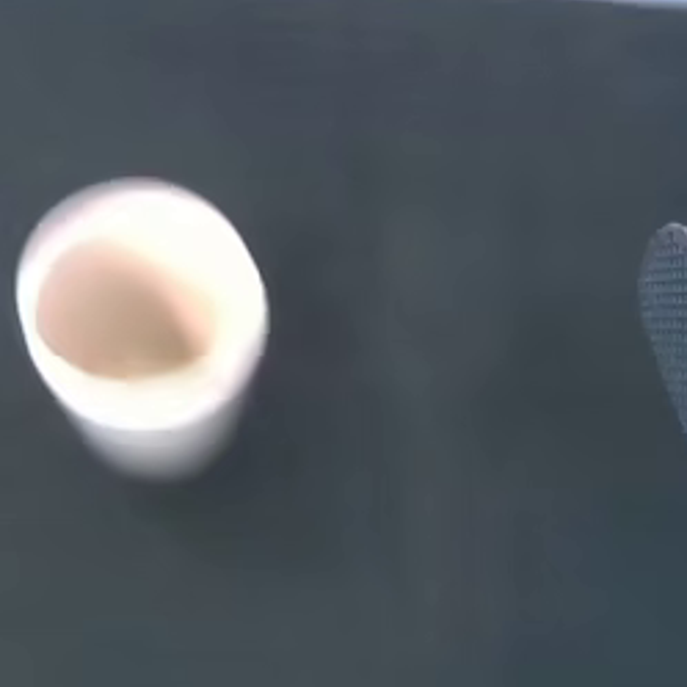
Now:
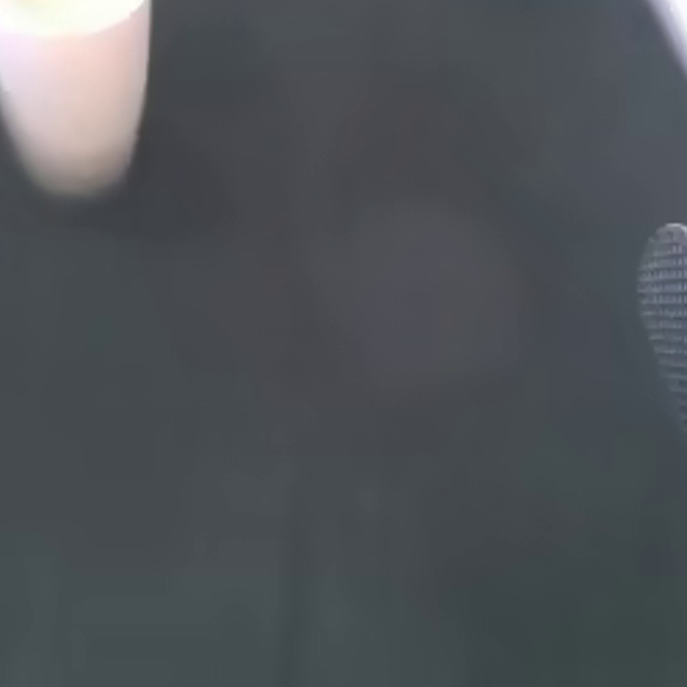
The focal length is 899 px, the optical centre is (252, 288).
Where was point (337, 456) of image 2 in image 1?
out of view
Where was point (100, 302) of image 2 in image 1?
[162, 646]
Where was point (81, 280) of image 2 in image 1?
[141, 610]
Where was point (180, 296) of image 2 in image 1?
[252, 642]
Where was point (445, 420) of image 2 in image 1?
out of view
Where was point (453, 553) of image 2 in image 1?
out of view
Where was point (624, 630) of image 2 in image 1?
out of view
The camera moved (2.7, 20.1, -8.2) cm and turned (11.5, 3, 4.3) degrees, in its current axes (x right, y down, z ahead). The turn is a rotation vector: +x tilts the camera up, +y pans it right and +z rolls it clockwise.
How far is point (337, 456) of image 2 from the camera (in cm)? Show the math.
In image 1: out of view, so can't triangulate
Depth: about 34.7 cm
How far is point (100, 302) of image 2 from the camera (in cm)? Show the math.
In image 1: (162, 646)
Lens distortion: small
With the camera's turn undone = (162, 646) rotated by (-11.5, -3, -4.3) degrees = (139, 888)
Shift in y = 888 - 302 = 586 px
Pixels from centre = 888 - 288 = 600 px
Depth = (focal length * move down - pixels from centre * move ahead) / shift = (899 * 20.1 - 600 * (-8.2)) / 586 = (18069.9 - (-4920)) / 586 = 22989.9 / 586 = 39.2 cm
